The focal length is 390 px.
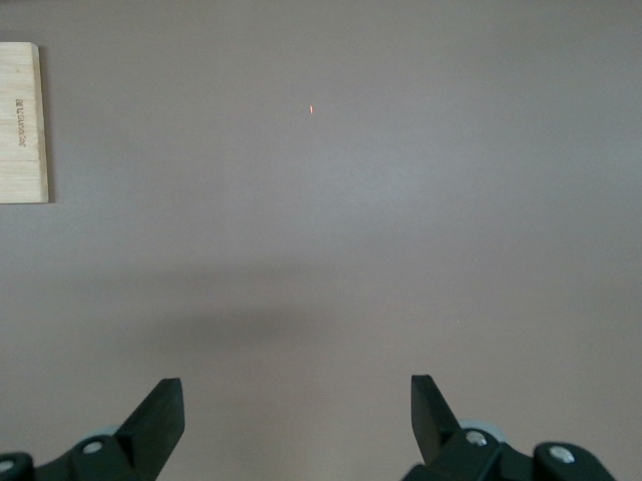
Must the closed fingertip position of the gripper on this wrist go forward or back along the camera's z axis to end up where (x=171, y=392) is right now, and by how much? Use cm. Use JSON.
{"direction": "back", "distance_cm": 2.4}

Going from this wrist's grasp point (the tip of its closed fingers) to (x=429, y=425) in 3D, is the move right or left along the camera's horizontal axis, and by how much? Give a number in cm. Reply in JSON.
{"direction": "right", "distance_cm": 4.5}

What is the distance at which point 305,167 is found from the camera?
61.0 centimetres

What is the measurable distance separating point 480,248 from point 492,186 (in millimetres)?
99

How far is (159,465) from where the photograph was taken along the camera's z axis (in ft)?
0.417

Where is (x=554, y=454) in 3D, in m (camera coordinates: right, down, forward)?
(0.057, 0.053, 0.096)

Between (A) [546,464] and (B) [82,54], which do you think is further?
(B) [82,54]

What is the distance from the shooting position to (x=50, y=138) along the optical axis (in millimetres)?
598

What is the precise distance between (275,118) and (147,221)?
259 millimetres

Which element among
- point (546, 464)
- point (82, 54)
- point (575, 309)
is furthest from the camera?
point (575, 309)

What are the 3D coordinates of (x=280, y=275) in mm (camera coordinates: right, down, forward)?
(-69, 53, 622)

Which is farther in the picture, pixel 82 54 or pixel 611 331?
pixel 611 331

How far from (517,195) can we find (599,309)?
0.236m

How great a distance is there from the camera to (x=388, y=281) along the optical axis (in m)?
0.626

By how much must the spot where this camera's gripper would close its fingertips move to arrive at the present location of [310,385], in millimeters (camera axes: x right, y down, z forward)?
(-11, 176, 472)

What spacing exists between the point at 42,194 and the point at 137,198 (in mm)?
140

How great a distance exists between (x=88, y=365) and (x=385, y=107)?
63.1 cm

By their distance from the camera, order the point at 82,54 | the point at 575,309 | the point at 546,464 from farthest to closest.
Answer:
the point at 575,309, the point at 82,54, the point at 546,464

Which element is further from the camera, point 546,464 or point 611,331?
point 611,331

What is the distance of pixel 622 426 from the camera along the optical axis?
65.1cm

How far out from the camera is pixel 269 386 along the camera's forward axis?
2.082 ft

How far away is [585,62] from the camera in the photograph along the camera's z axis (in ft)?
1.985

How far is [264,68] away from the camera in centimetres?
59.8

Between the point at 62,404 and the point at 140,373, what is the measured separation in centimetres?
14.0

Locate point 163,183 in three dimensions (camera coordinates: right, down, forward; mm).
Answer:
(-252, -92, 608)

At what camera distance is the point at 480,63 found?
0.603 metres

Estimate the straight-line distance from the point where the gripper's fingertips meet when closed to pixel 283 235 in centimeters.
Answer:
46.2
